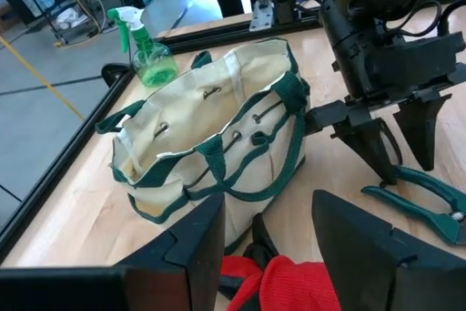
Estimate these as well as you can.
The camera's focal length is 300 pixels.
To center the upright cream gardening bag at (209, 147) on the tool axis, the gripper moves 3.3 cm left and 2.0 cm down.
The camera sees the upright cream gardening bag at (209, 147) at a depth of 22.6 cm.
